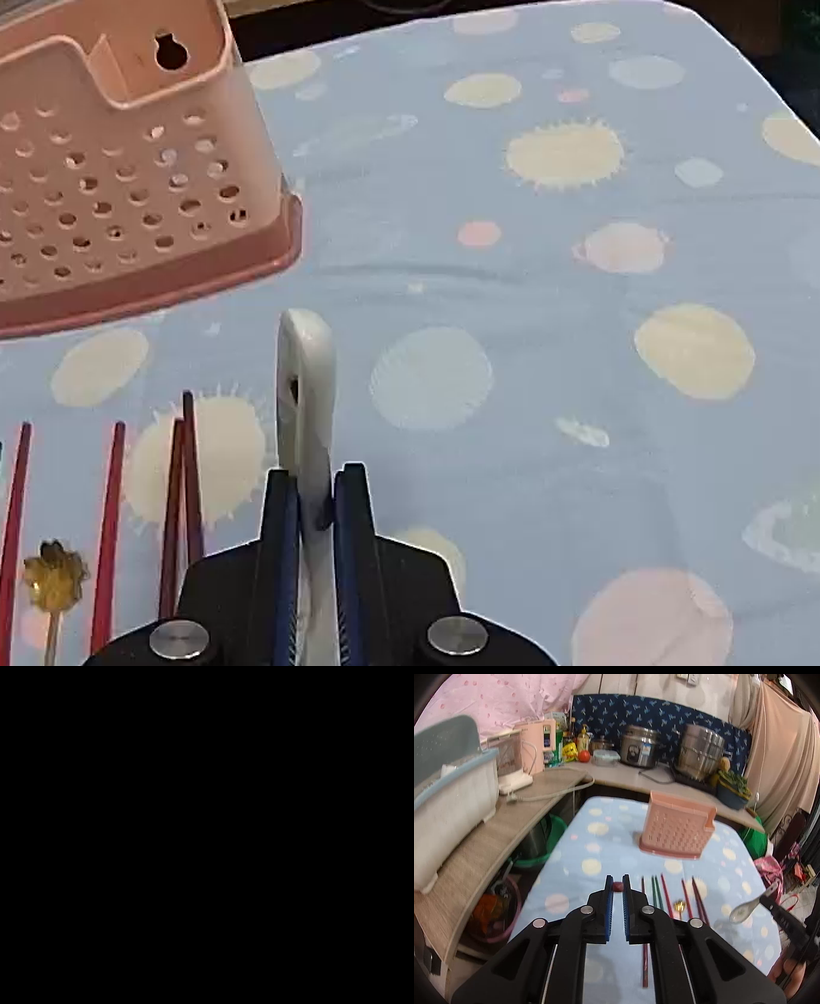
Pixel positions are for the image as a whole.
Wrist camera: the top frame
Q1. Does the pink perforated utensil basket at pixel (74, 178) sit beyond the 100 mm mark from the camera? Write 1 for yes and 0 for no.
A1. 1

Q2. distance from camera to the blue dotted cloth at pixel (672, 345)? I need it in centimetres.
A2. 27.5 cm.

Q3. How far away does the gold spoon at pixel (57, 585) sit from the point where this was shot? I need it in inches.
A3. It's roughly 9.5 in from the lens.

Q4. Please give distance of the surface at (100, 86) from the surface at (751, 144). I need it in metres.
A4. Looks like 0.319 m.

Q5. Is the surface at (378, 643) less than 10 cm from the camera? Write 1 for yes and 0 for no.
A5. 1

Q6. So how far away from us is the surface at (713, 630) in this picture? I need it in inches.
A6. It's 7.8 in away.

